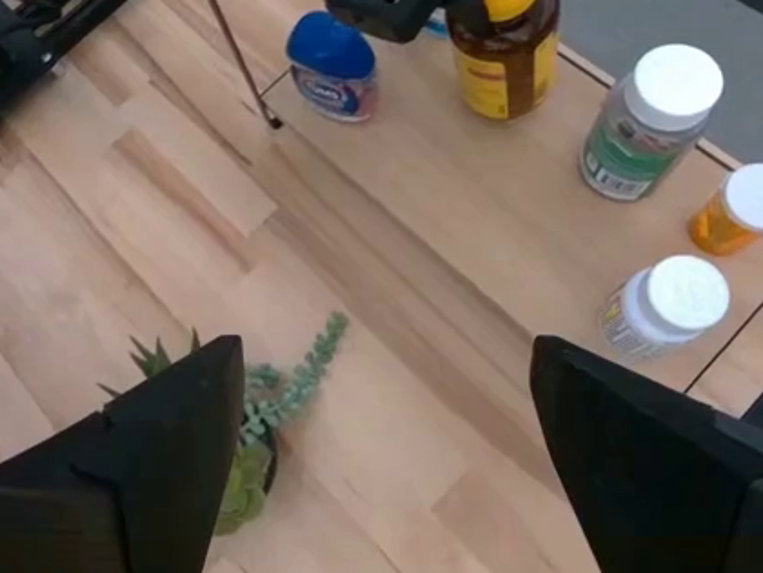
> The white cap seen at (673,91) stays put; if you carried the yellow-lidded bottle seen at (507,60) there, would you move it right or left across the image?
right
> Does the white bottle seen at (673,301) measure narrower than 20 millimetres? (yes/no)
no
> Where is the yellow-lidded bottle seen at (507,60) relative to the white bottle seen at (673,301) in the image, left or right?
left
